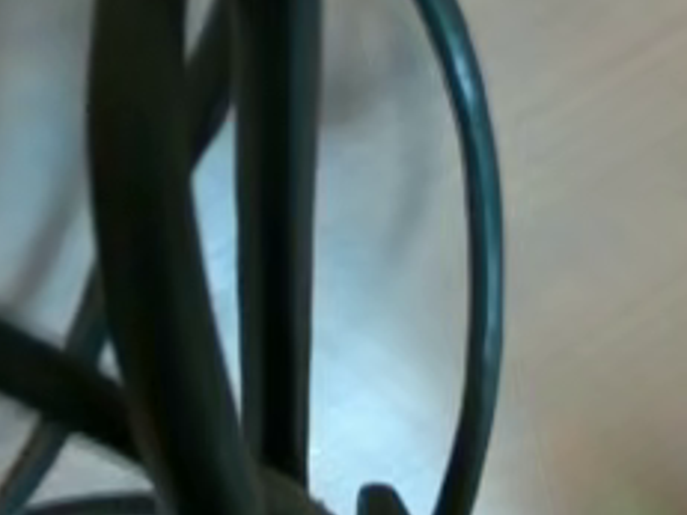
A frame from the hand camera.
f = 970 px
Using depth, how far is the spot at pixel <536, 46> from the spot at pixel <441, 400>? (in mm) Answer in JSON.
Answer: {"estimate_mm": 79}
what depth is the spot at pixel <536, 46> at
(in mm) Answer in JSON.
Answer: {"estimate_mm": 151}
is the spot at pixel <673, 25> nearer to camera compared to the spot at pixel <441, 400>
Answer in JSON.
Answer: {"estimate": true}
In this picture, how far from the camera is the spot at pixel <438, 308>? (in mm) Answer in JSON.
Answer: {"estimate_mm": 181}
From where this photo was taken, how far away is the spot at pixel <536, 69>? (in mm) Answer in JSON.
Answer: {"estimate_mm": 154}
How far is the spot at pixel <536, 69> from the spot at pixel <420, 138>? (in mm) Answer in JSON.
Answer: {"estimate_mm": 22}
Give me the depth of the spot at pixel <420, 138>. (in mm) Answer in JSON.
Answer: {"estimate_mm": 156}
